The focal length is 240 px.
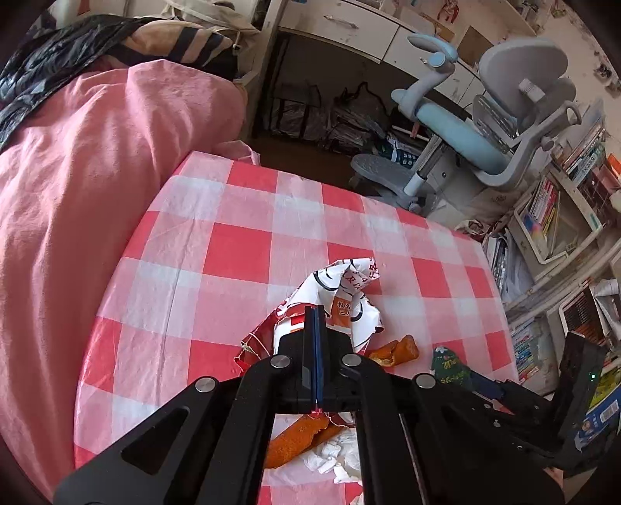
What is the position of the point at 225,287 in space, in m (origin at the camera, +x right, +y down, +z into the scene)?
(-0.066, 0.027, 0.179)

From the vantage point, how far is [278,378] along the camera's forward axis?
71mm

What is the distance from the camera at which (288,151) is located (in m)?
1.10

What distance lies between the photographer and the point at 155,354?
0.428 ft

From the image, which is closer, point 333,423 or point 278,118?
point 333,423

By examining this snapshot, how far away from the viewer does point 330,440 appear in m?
0.13

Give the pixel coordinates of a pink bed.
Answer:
[77,174]

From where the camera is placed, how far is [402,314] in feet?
0.72

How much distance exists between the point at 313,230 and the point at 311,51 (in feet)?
4.34

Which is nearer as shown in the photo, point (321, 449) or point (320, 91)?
point (321, 449)

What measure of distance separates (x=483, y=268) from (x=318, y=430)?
35.2cm

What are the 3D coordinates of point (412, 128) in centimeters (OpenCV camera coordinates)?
(61.9, -73.8, 119.5)

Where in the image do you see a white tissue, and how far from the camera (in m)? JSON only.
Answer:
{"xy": [330, 454], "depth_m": 0.118}

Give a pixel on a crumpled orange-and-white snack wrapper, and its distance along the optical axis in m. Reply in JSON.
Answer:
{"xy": [346, 291], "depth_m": 0.186}

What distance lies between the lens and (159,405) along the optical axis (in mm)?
111

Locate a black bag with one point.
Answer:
(50, 51)

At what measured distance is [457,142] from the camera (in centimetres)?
46.6

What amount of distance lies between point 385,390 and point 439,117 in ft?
2.12

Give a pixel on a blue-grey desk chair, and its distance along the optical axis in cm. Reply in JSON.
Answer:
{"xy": [485, 124], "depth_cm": 42.9}

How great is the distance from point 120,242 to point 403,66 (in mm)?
1017

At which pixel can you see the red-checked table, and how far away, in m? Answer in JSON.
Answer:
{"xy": [240, 248], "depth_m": 0.204}

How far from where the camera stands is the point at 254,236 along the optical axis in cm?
21.5

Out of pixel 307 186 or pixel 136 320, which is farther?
pixel 307 186
